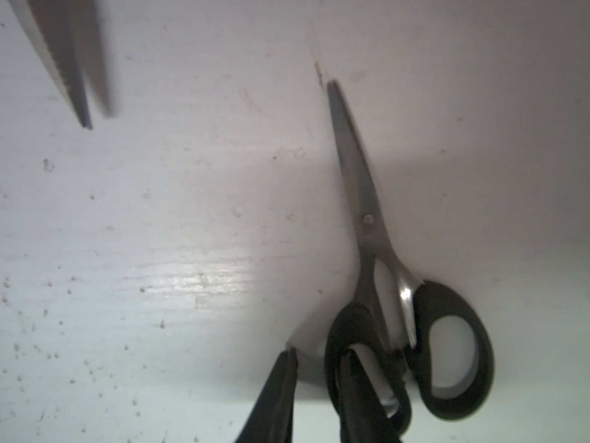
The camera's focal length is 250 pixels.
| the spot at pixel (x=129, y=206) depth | 3 in |
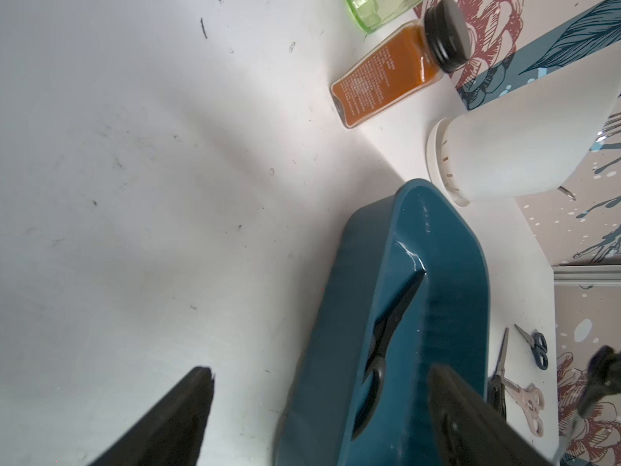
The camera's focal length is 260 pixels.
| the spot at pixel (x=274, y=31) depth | 8 in |
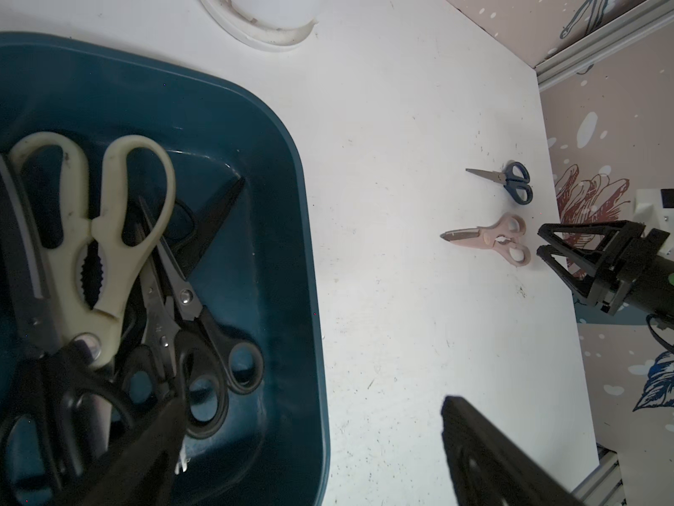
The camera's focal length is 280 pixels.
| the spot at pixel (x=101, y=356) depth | 5 in |
